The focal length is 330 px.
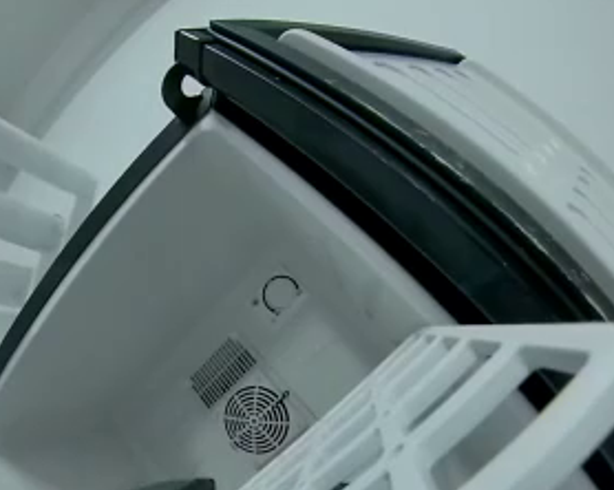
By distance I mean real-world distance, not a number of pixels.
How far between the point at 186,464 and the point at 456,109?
18.67 inches

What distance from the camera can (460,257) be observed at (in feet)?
0.424

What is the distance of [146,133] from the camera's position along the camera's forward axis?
979mm

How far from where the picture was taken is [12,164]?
2.454 ft

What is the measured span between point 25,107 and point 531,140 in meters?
1.884

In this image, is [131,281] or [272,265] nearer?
[131,281]

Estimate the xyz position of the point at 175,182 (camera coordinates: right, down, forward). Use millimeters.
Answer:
(-93, -48, 230)

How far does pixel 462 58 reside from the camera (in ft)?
1.358

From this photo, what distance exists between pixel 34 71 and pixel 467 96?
1.940 m

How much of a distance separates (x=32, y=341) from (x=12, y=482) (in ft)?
0.511

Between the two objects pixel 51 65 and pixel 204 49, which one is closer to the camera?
pixel 204 49

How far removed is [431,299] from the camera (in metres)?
0.158

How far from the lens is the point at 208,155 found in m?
0.234

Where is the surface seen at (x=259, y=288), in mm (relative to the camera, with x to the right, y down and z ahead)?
(-57, 51, 391)

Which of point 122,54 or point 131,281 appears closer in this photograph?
point 131,281

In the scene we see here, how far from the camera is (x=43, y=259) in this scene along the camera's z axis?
970 mm

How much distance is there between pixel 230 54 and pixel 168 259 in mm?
173

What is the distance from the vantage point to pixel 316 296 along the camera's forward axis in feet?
1.232

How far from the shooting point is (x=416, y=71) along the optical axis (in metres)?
0.301

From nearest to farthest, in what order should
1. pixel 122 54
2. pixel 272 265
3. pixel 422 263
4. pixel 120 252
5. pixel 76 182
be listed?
pixel 422 263, pixel 120 252, pixel 272 265, pixel 76 182, pixel 122 54

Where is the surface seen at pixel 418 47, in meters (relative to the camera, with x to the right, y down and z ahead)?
(0.121, -0.217, 0.345)

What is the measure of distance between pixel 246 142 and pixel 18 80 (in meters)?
1.871

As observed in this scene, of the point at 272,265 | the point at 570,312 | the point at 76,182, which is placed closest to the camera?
the point at 570,312
